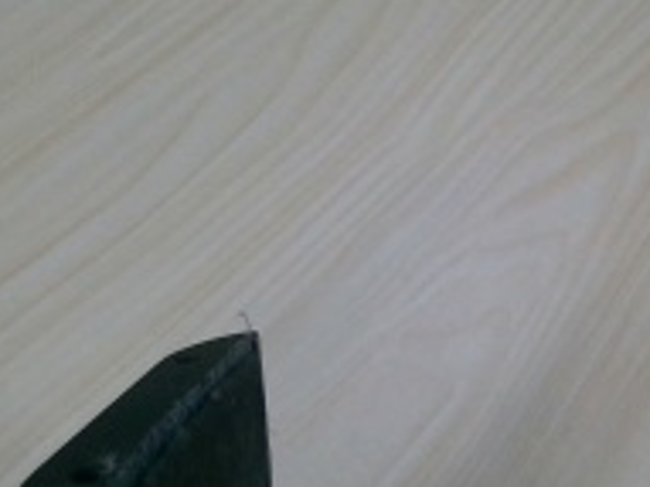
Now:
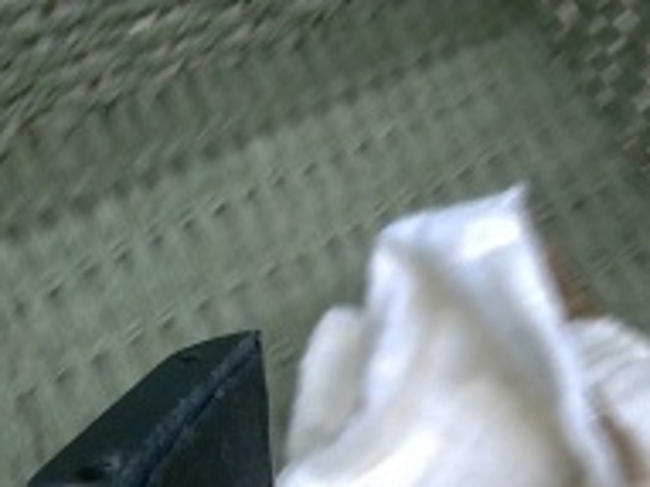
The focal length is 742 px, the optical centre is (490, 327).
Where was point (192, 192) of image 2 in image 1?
out of view
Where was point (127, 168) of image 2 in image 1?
out of view
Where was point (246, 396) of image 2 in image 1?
on the gripper
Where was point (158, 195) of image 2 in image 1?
out of view
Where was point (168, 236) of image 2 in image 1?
out of view
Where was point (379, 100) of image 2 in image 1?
out of view
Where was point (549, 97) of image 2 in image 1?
out of view
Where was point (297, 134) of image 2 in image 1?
out of view
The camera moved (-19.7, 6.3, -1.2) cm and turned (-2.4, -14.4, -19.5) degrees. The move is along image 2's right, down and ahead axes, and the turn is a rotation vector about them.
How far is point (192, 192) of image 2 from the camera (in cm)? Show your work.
In image 1: out of view, so can't triangulate
Estimated depth ≈ 24.0 cm
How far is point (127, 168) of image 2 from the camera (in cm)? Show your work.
In image 1: out of view, so can't triangulate
Estimated depth ≈ 24.4 cm
